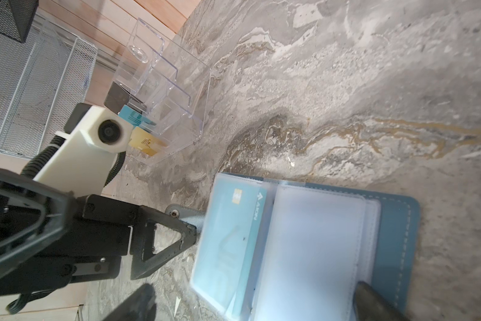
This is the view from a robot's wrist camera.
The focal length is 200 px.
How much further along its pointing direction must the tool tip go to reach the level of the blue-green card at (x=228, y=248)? 0.056 metres
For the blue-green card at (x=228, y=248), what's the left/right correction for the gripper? 0.018 metres to the left
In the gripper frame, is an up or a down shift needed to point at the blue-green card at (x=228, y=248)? down
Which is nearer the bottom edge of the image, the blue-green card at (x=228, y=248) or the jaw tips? the jaw tips
